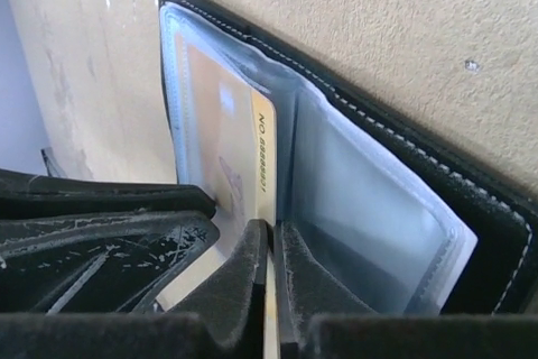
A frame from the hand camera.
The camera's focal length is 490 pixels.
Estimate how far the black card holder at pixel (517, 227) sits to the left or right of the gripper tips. 1.7 inches right
